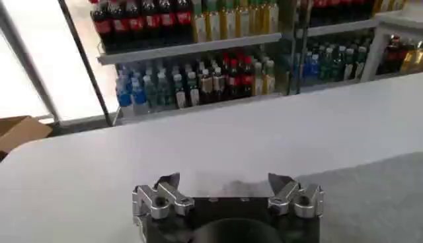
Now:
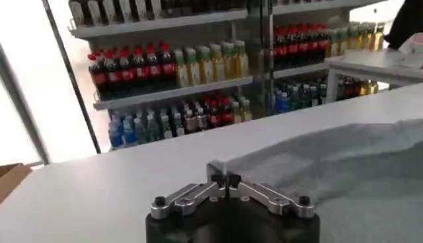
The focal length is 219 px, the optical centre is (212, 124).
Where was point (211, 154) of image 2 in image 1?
[249, 144]
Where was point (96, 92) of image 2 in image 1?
[100, 44]
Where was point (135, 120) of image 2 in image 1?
[145, 78]
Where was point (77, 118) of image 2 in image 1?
[83, 71]
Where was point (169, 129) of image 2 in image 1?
[182, 90]
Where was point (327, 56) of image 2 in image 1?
[376, 11]
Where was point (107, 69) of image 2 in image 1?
[111, 16]
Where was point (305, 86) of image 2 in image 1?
[340, 47]
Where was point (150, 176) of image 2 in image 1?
[166, 174]
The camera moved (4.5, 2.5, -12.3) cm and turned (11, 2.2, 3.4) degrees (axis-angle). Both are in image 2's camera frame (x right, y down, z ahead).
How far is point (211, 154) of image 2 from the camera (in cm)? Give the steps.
In image 1: (249, 144)
Lens distortion: small
Without the rotation = (249, 144) rotated by (-11, -2.2, -3.4) degrees = (244, 185)
Shift in x = 244 − 211 = 33 px
Pixels from centre = 244 − 212 = 32 px
Depth = (focal length × move right − pixels from centre × move ahead) ÷ shift = (219 × 4.5 − 32 × (-12.3)) ÷ 33 = (985.5 − (-393.6)) ÷ 33 = 1379.1 ÷ 33 = 41.8 cm
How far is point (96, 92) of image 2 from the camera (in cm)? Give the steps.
In image 1: (100, 44)
Lens distortion: small
Without the rotation = (100, 44) rotated by (-11, -2.2, -3.4) degrees = (92, 95)
Shift in x = 92 − 96 = -4 px, too small to triangulate
Depth by eye ≈ 118.3 cm
